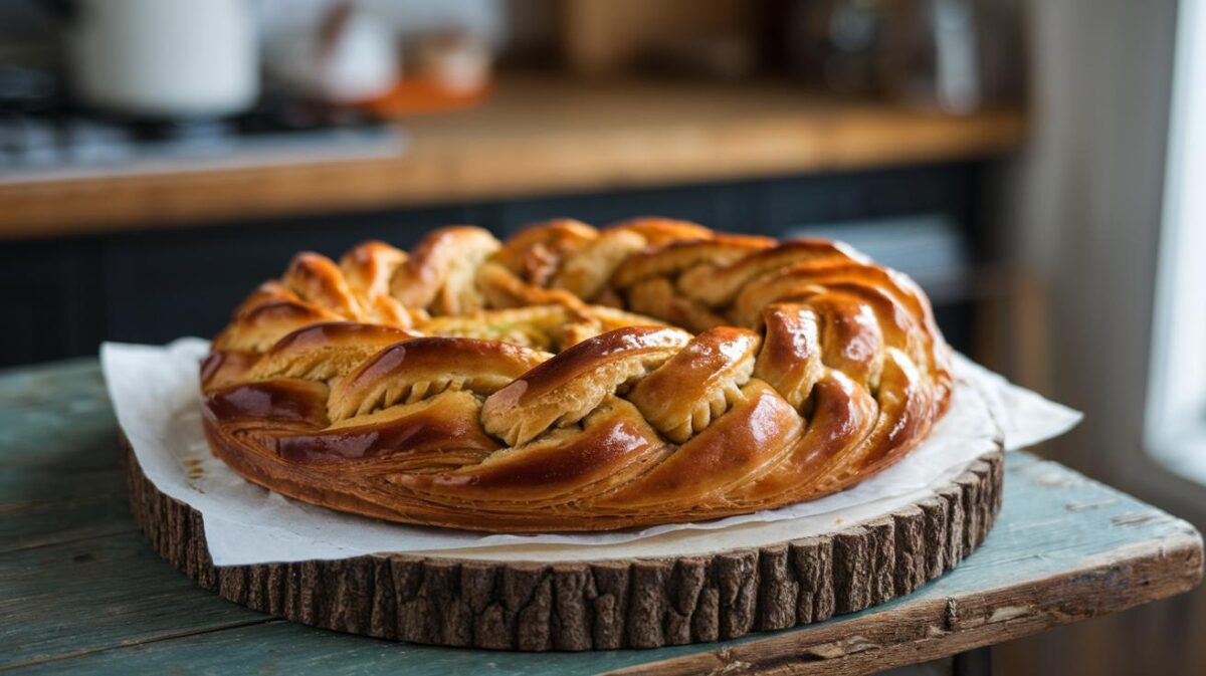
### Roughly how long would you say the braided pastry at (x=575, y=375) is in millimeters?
Roughly 323 millimeters at its longest.

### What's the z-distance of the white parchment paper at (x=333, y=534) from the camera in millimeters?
Estimated at 919 millimeters.

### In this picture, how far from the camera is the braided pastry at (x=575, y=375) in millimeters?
It's roughly 910 millimeters from the lens.

